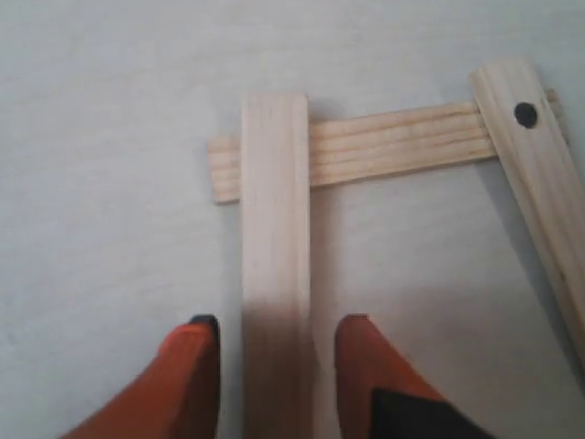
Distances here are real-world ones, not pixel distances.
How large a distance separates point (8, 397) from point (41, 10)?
10.3cm

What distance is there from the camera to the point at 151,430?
77mm

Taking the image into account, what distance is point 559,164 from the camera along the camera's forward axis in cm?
16.2

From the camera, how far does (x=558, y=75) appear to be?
18.5 cm

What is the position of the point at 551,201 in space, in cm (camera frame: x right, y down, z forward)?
(7.4, -0.5, 15.9)

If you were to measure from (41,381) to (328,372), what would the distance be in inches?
2.81

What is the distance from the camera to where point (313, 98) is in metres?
0.16

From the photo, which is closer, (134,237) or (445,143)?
(134,237)

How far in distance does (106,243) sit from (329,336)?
6.4 cm

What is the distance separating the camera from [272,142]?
5.58 inches

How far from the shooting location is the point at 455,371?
153mm

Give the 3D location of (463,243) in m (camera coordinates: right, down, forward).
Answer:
(0.050, 0.007, 0.163)

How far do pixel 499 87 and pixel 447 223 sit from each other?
0.144 ft

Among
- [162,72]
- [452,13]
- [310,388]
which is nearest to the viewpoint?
[310,388]

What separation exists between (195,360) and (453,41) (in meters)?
0.14

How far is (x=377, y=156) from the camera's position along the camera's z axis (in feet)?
0.52

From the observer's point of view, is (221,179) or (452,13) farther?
(452,13)

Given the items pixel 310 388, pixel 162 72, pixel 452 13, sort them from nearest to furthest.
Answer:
pixel 310 388, pixel 162 72, pixel 452 13

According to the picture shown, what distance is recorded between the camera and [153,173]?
14.7 cm

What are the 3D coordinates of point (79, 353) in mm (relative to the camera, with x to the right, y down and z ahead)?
(-52, 33, 133)

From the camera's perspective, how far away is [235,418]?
0.14m
